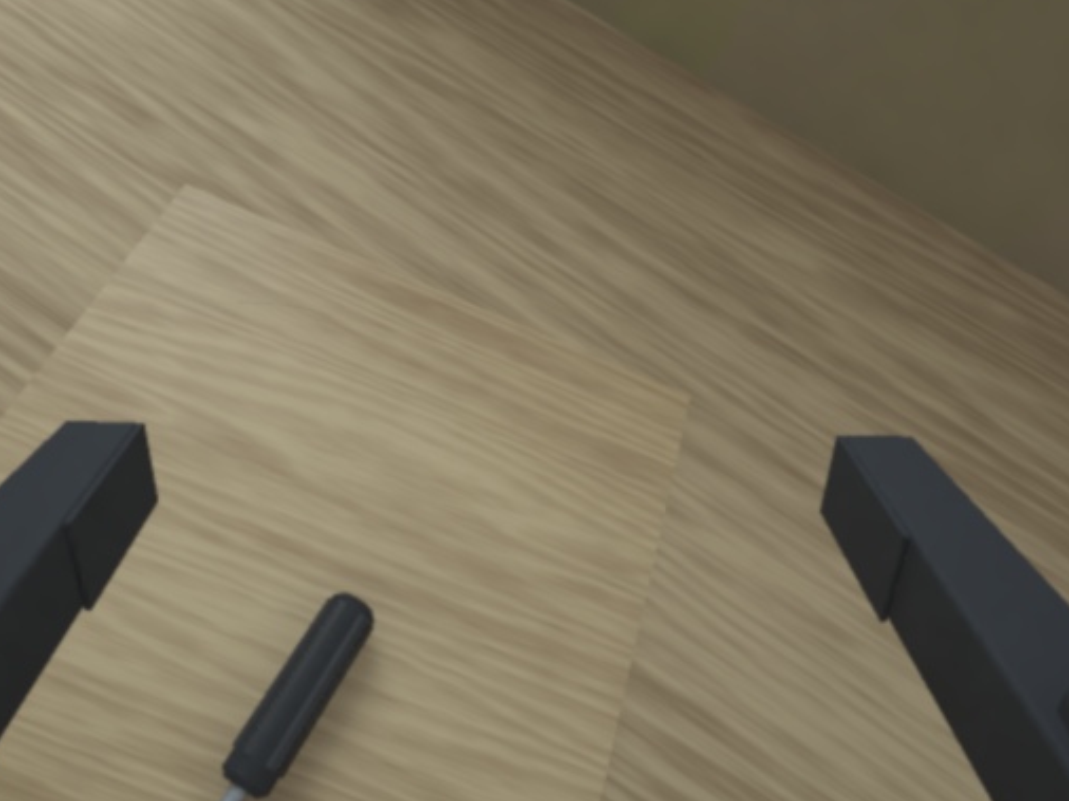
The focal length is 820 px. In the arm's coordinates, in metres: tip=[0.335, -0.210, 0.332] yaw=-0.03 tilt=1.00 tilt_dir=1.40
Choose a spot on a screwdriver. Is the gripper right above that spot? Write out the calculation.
Screwdriver: at (294, 700)
Spot straight below the gripper: (337, 725)
Gap right in the picture ≈ -0.018 m
Gap up in the picture ≈ 0.006 m
Picture right, in the arm's axes = (cos(yaw), sin(yaw)) = (cos(-0.03), sin(-0.03)) = (1.000, -0.030)
Picture up, in the arm's axes = (-sin(yaw), cos(yaw)) = (0.030, 1.000)
Move = gap right × picture right + gap up × picture up = -0.018 × (1.000, -0.030) + 0.006 × (0.030, 1.000) = (-0.018, 0.007) m
Goal = tip + move = (0.335, -0.210) + (-0.018, 0.007) = (0.317, -0.203) m
Length of the move = √((-0.018)² + 0.007²) = 0.019 m
Lined up (within 0.02 m)? 0.019 < 0.02, so yes
